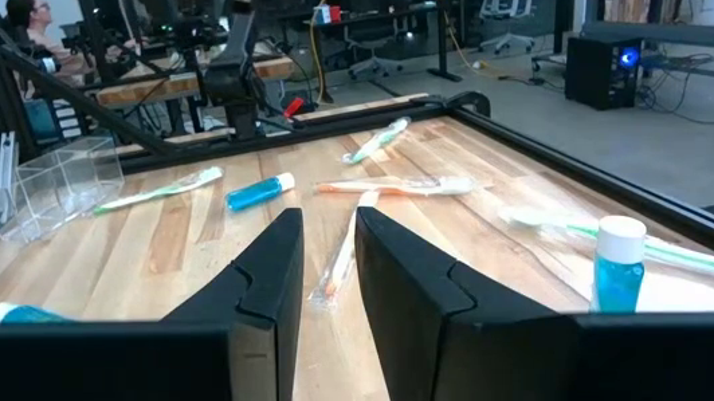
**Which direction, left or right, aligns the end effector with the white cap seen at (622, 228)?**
right

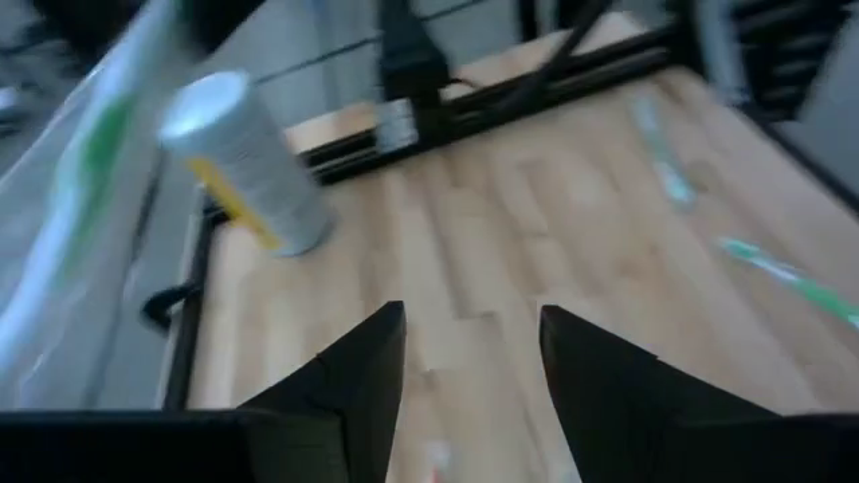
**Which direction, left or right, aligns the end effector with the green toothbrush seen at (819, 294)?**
right

